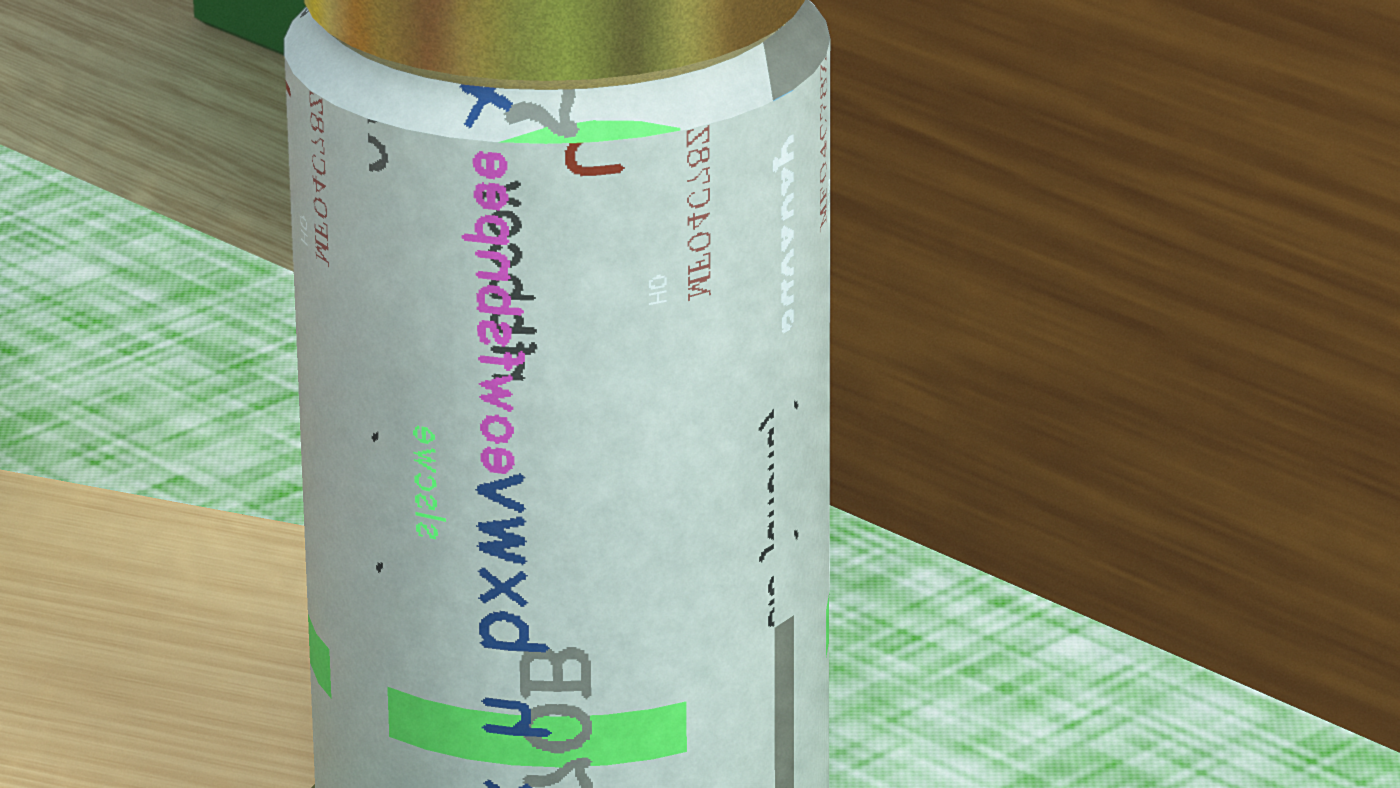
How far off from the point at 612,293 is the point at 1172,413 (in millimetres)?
517

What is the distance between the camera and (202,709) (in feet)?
2.63

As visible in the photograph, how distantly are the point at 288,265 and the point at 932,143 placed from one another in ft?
4.69

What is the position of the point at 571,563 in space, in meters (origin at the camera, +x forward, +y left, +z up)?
(0.710, 0.016, -0.021)

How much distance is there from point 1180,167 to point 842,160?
0.10m

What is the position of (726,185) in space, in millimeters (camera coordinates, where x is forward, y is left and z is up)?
(696, -3, 25)

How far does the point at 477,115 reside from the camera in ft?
2.26

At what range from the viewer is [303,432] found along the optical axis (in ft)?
2.40

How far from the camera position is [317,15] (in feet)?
2.31

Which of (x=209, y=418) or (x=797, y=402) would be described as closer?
(x=797, y=402)

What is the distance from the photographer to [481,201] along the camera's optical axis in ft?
2.26

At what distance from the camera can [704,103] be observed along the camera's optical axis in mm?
692

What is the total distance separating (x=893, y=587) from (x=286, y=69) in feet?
0.54

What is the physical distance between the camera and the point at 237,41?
2.89 metres

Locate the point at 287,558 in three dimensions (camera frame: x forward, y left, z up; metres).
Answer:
(0.844, 0.061, -0.024)

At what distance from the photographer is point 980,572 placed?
841mm

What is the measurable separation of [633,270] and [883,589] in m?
0.15

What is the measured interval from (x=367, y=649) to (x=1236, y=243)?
474 mm

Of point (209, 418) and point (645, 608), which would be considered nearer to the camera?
point (645, 608)

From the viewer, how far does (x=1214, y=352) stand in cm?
118.5
